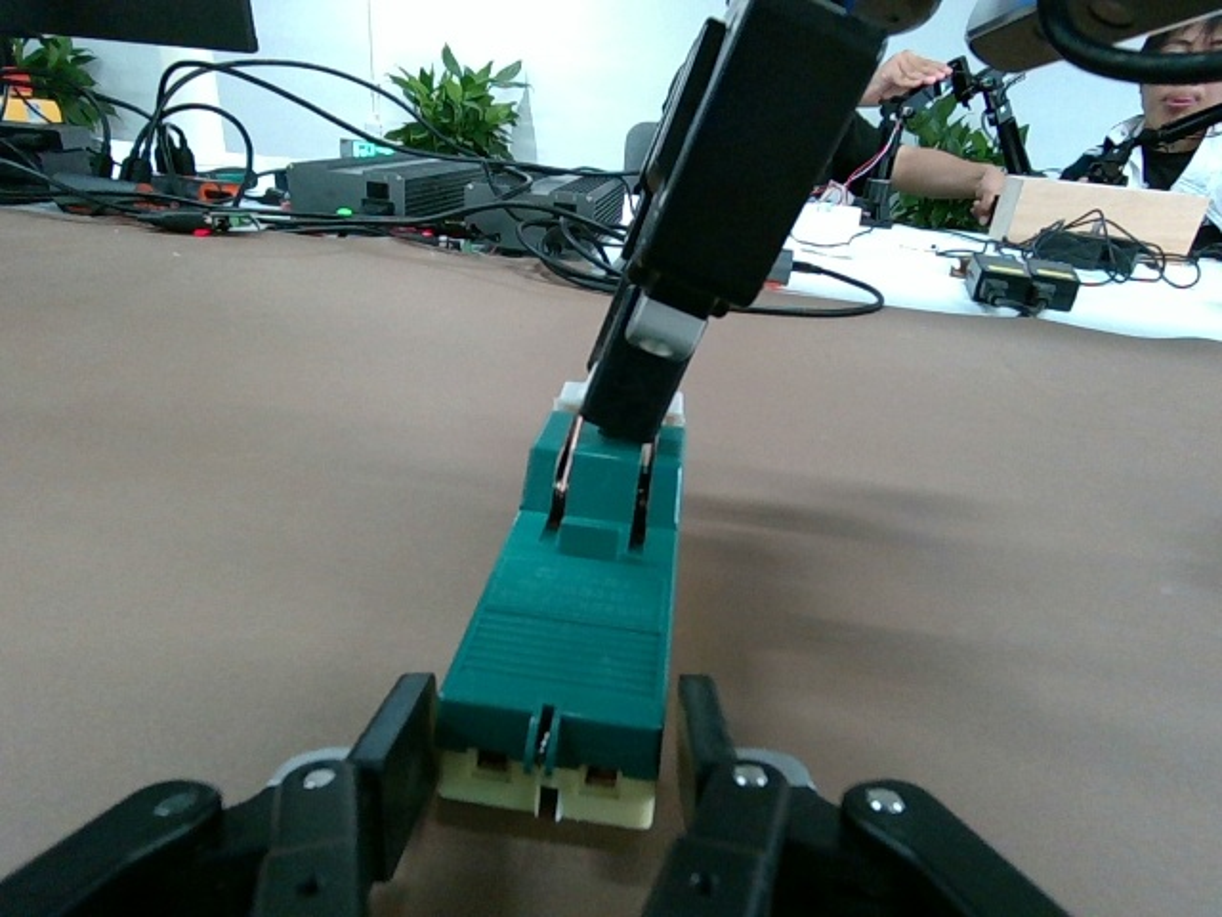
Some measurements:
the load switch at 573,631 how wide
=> 4.2 cm
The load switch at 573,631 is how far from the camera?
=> 15.7 cm
